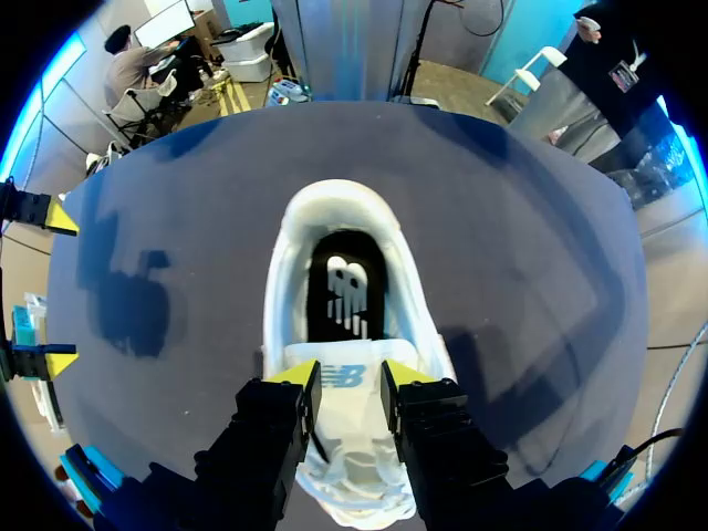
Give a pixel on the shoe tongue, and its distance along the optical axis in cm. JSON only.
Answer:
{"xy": [351, 377], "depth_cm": 11.3}

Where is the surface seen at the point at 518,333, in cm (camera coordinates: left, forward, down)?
(-17.8, 19.9, 6.7)

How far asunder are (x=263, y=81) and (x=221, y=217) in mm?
1847

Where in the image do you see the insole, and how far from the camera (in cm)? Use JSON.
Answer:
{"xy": [345, 300], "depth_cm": 16.0}

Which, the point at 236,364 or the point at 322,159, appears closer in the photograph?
the point at 236,364

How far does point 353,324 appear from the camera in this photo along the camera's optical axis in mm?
159

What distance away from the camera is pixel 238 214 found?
222 mm

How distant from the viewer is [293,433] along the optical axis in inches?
2.47

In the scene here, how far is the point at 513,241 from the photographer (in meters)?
0.22

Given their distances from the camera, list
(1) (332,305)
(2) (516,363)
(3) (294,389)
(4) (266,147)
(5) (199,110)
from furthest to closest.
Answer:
(5) (199,110)
(4) (266,147)
(2) (516,363)
(1) (332,305)
(3) (294,389)

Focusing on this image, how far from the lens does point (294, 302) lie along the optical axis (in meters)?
0.14

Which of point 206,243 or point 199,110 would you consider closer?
point 206,243

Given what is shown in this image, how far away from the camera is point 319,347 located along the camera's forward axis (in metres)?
0.12

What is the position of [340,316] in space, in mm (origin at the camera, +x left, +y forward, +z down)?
(8, 159, 31)

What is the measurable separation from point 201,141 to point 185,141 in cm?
4.1

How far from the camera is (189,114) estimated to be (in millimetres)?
1231

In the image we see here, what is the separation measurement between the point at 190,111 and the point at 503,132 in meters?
2.16

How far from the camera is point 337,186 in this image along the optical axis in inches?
3.89

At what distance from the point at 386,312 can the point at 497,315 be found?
134mm
